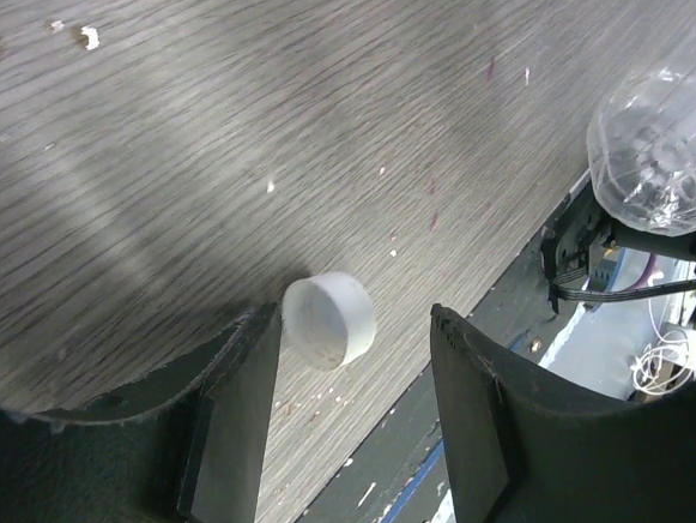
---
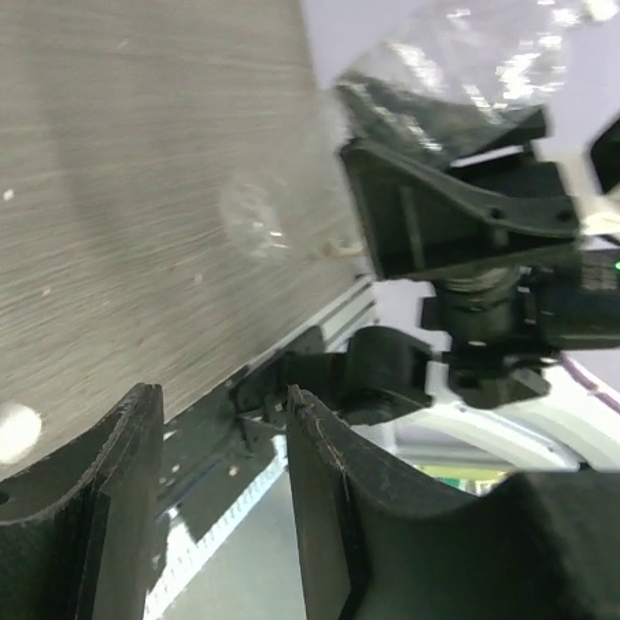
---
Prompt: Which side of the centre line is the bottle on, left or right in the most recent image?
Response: Right

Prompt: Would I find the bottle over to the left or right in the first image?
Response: Right

